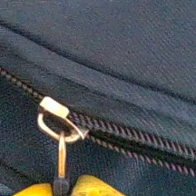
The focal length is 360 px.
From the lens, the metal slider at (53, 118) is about 9.2 cm away.
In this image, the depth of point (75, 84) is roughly 9.0 cm.
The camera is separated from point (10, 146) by 9.9 cm.
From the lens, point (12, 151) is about 9.9 cm away.
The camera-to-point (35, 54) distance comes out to 8.9 cm.
